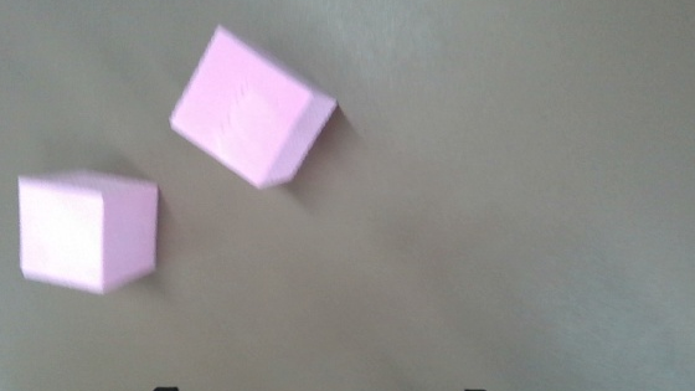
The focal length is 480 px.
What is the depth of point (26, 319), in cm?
39.0
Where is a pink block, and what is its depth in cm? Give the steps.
Location: (246, 108)
Endpoints: (220, 160), (279, 63)
Span in the image = √((279 - 220)² + (160 - 63)²) = 114 px
True span ≈ 6.2 cm
Distance = focal length × true span / span in the image = 480 × 6.2 / 114 = 26.1 cm
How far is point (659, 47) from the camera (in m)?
0.27
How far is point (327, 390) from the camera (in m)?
0.35
